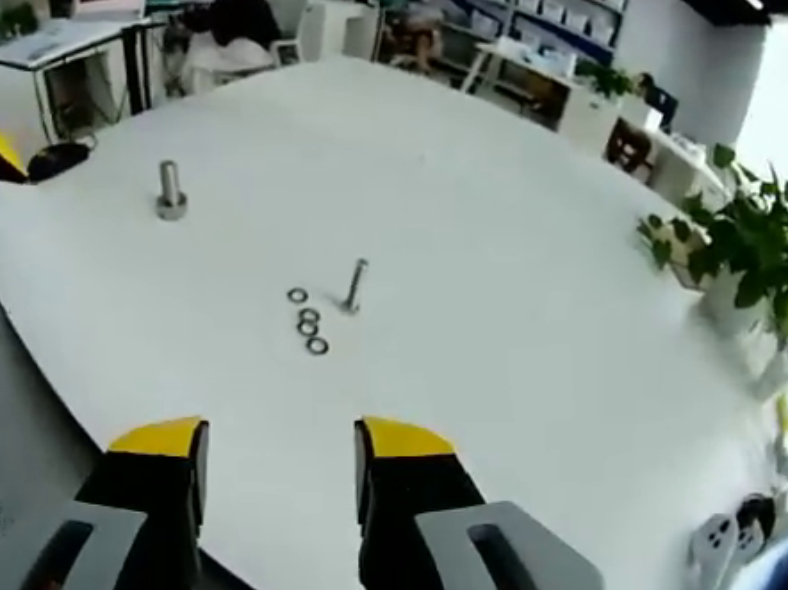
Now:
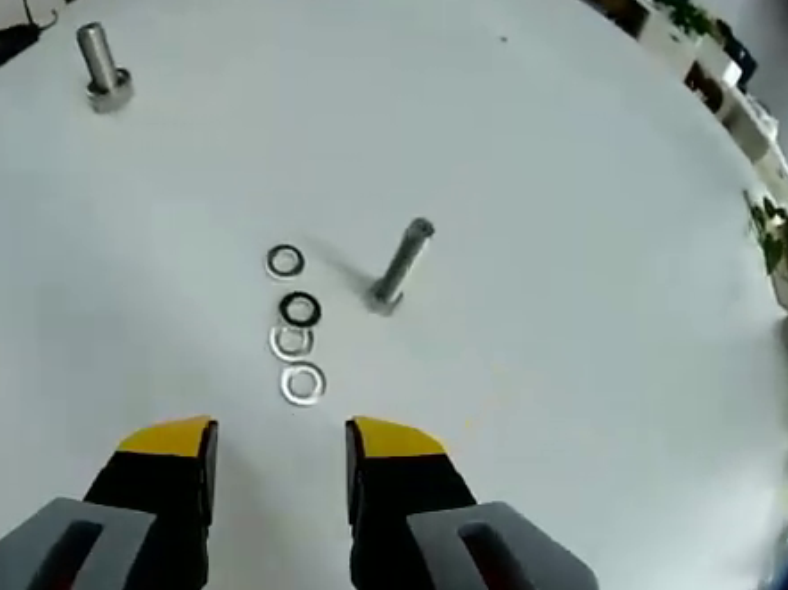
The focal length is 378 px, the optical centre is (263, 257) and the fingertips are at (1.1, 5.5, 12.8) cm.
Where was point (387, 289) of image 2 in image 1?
[351, 300]
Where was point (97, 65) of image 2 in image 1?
[170, 189]
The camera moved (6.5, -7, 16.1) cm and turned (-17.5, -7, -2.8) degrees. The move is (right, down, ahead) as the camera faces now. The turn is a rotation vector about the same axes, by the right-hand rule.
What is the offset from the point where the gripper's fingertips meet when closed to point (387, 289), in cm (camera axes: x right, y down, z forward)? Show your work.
In image 1: (351, 300)
Lens distortion: small
Without the rotation = (351, 300) rotated by (17.5, 7, 2.8) degrees = (403, 188)
Disparity in y = 188 - 289 = -101 px
Pixels from centre = 188 - 257 = -69 px
Depth = (focal length · move down - pixels from centre · move ahead) / disparity = (378 · (-7) - (-69) · 16.1) / (-101) = (-2646 - (-1110.9)) / (-101) = -1535.1 / (-101) = 15.2 cm
Right of the camera ≈ 5.2 cm
Down from the camera ≈ 1.3 cm
From the fingertips = (right, down, depth) - fingertips = (5.2, 1.3, 15.2) - (1.1, 5.5, 12.8) = (4.1, -4.2, 2.4) cm
Between the fingers? no
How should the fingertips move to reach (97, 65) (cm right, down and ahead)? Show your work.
In image 1: (170, 189)
Lens distortion: too large to triangulate
Depth by eye ≈ 21.8 cm
Right of the camera ≈ -11.5 cm
Down from the camera ≈ -13.3 cm
From the fingertips = (right, down, depth) - fingertips = (-11.5, -13.3, 21.8) - (1.1, 5.5, 12.8) = (-12.6, -18.8, 9.0) cm
Between the fingers? no
